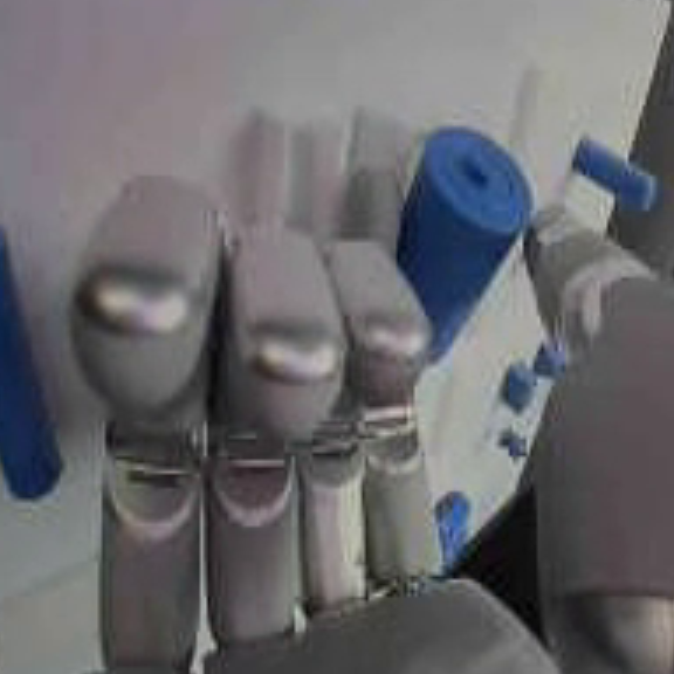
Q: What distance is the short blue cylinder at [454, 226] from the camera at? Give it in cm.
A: I'd say 12 cm.
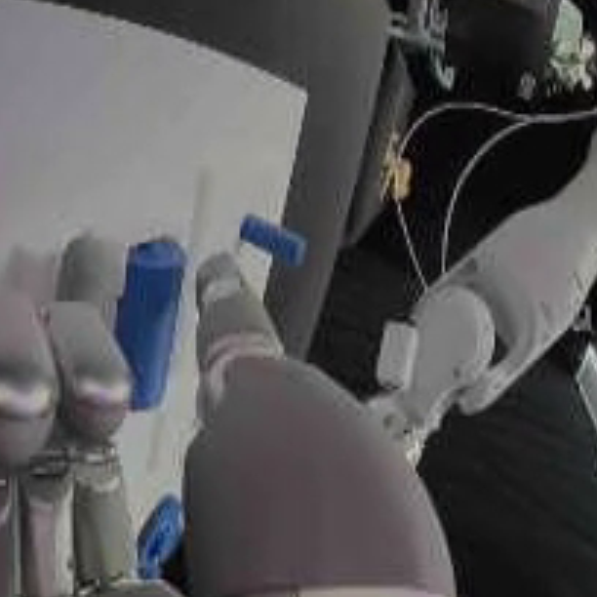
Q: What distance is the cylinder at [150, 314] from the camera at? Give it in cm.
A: I'd say 14 cm.
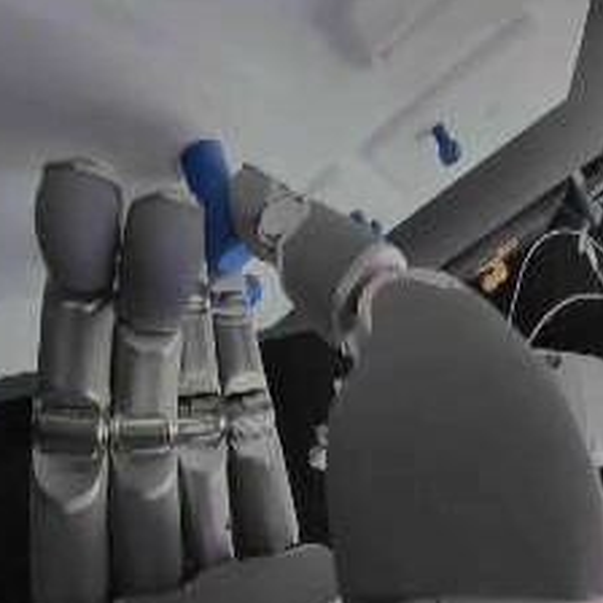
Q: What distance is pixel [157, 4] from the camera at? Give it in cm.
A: I'd say 9 cm.
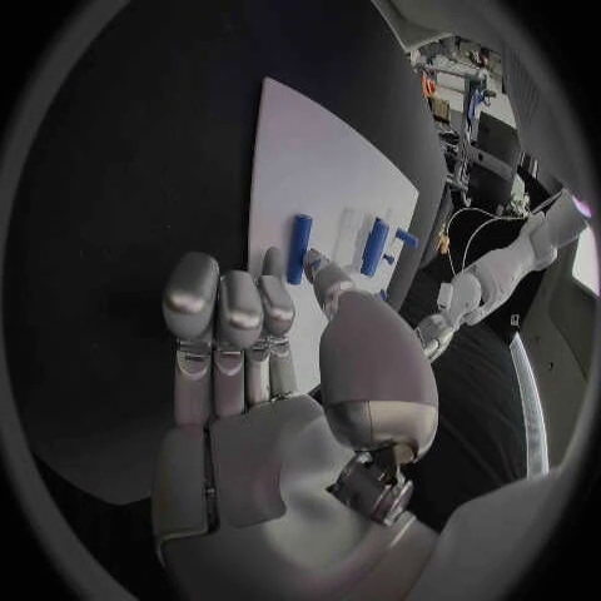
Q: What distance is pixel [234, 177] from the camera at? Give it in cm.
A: I'd say 10 cm.
